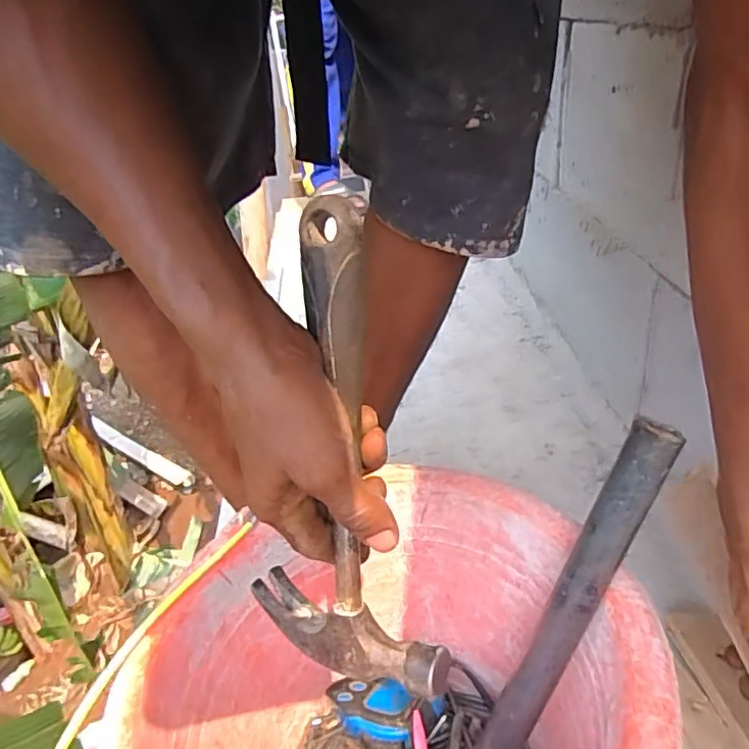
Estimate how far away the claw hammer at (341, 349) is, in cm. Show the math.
Opposite edges: (325, 193), (423, 697)
Actual size across the line of sight ≈ 27.7 cm
Size in pixels = sqrt((423 - 325)^2 + (697 - 193)^2) = 513 px
Focal length ≈ 600 px
Distance from the camera = focal length * actual size / size in pixels = 600 * 27.7 / 513 = 32.4 cm
